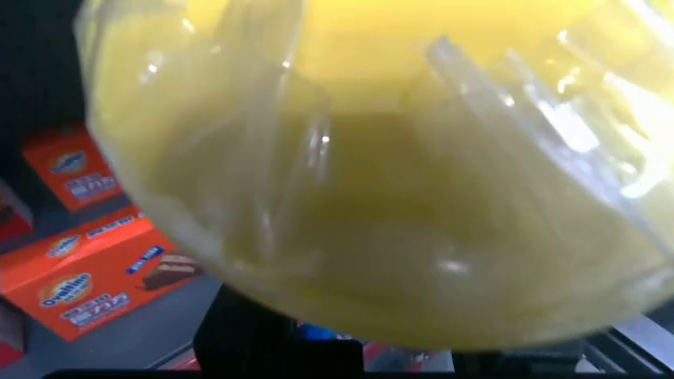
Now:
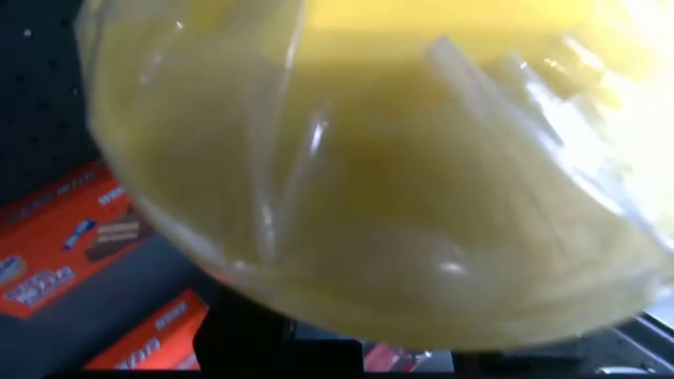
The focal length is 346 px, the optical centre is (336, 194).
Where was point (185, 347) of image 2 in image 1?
hidden
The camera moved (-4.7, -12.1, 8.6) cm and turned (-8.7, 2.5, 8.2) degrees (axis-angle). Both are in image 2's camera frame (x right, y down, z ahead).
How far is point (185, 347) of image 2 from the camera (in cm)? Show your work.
In image 1: hidden, so can't triangulate
Depth ≈ 23.4 cm
